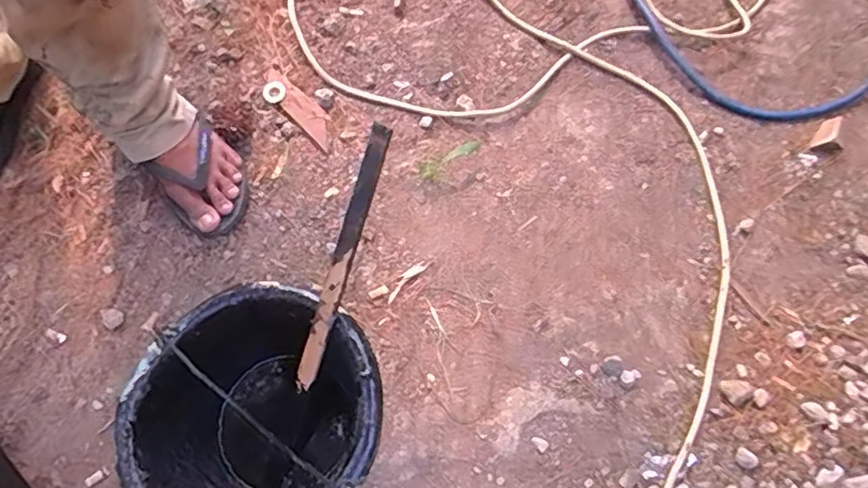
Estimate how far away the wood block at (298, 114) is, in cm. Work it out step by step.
Edges: (266, 73), (328, 138)
Real span ≈ 13.1 cm
Apparent span = √((328 − 266)² + (138 − 73)²) = 90 px
Focal length ≈ 600 px
Distance from the camera = focal length × real span ÷ apparent span = 600 × 13.1 ÷ 90 = 87.3 cm
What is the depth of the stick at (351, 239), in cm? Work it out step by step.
Edges: (383, 124), (301, 390)
Real span ≈ 27.2 cm
Apparent span = √((383 − 301)² + (390 − 124)²) = 278 px
Distance from the camera = focal length × real span ÷ apparent span = 600 × 27.2 ÷ 278 = 58.7 cm
